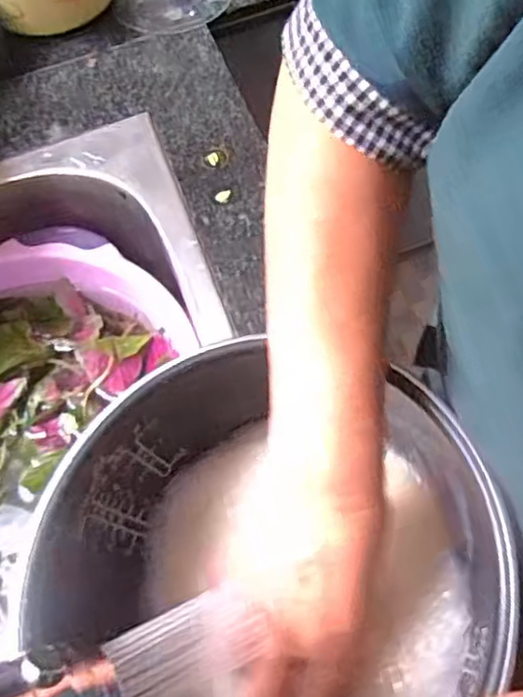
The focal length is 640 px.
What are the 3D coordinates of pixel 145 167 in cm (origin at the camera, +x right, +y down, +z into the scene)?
(-10.7, -17.2, 60.1)

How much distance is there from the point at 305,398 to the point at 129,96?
447 millimetres

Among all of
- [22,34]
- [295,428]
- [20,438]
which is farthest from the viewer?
[22,34]

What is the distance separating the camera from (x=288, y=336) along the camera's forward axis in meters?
0.331

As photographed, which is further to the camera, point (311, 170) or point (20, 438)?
point (20, 438)

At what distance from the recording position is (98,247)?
0.621m

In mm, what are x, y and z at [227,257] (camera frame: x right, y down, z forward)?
(-28, -80, 553)

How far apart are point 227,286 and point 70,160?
0.211 m

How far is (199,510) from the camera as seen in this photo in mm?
462

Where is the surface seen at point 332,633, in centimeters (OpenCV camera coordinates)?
(3.8, 13.8, 35.1)

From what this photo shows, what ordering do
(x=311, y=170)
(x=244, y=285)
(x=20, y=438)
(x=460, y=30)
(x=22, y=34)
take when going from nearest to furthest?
1. (x=460, y=30)
2. (x=311, y=170)
3. (x=244, y=285)
4. (x=20, y=438)
5. (x=22, y=34)

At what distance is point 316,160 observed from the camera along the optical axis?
0.967 ft

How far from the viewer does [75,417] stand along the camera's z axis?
601 millimetres

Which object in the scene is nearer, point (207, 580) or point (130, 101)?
point (207, 580)

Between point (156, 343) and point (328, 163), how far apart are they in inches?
14.16

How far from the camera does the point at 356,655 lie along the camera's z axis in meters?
0.366

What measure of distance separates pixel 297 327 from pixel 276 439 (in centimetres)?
7.1

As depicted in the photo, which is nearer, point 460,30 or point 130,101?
point 460,30

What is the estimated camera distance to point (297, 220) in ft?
1.033

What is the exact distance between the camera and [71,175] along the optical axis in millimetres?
609

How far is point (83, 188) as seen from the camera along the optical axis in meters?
0.614

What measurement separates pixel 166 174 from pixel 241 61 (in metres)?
0.160

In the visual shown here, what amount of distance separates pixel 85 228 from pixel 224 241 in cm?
15.4
